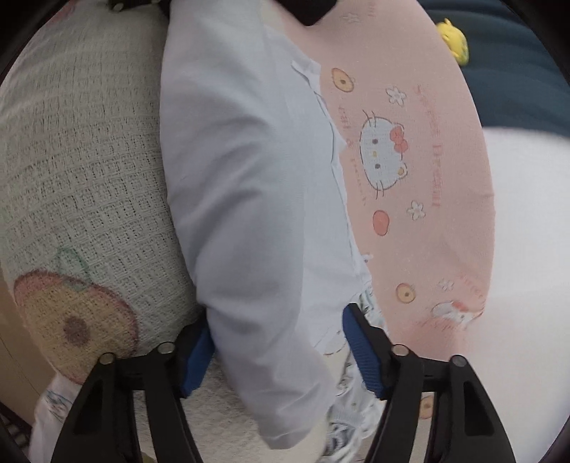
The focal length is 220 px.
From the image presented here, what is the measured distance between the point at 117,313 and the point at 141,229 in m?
0.04

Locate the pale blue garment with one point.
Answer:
[249, 177]

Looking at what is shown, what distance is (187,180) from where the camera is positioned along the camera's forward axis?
76 mm

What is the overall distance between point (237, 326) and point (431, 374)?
0.247ft

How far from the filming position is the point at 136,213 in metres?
0.08

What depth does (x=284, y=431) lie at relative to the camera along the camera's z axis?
8.3 cm

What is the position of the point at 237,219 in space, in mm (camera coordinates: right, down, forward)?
(-17, -8, 78)

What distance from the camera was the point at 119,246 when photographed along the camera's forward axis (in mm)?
68

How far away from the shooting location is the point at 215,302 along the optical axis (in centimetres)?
8.0

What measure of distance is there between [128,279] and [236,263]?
4.6 centimetres

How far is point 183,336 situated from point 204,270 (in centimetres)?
2.8

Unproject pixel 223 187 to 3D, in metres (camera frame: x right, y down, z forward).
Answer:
(-0.022, -0.020, 0.076)

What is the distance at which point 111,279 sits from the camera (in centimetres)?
6.4

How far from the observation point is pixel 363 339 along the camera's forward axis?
7.8cm

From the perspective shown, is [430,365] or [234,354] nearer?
[430,365]

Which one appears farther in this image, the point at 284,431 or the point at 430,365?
the point at 284,431

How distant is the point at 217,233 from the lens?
0.257 ft
